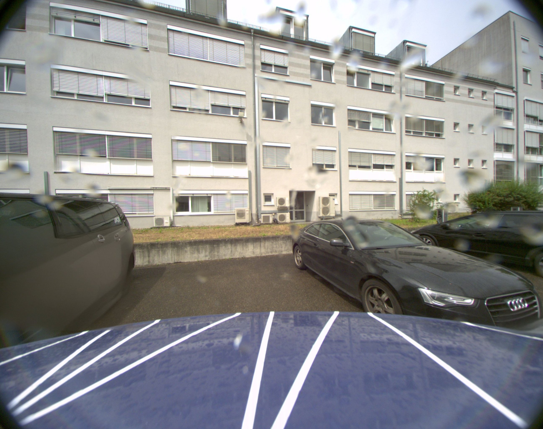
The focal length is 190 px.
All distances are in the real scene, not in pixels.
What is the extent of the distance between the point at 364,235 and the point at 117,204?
11.9 meters

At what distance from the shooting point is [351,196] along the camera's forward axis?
13.8 m

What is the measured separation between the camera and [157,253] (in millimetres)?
5637

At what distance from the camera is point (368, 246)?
4482mm

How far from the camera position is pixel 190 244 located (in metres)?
6.27

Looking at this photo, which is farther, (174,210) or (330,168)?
(330,168)

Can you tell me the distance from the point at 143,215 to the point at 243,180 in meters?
5.89

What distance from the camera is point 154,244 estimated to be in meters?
6.49

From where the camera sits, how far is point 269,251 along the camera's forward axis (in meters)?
6.55

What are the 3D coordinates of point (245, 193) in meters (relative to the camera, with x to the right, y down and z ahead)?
(-1.66, -1.43, 11.78)

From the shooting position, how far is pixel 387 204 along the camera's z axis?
18.1 meters

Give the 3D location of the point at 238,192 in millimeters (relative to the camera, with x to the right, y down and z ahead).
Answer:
(-2055, -1486, 11655)

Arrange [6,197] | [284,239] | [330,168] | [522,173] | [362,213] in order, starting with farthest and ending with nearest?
[522,173] > [330,168] > [362,213] > [6,197] > [284,239]

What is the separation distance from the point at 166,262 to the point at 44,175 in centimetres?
913

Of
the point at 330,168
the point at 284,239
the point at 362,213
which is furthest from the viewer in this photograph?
the point at 330,168

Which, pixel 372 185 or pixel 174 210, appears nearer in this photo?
pixel 174 210

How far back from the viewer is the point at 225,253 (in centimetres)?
619

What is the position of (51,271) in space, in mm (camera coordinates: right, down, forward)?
(-2848, 705, 2459)

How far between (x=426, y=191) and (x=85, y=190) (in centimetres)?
2027

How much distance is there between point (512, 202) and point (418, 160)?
5970 millimetres

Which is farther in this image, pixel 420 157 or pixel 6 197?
pixel 420 157

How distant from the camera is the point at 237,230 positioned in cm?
995

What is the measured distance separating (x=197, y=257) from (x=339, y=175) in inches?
435
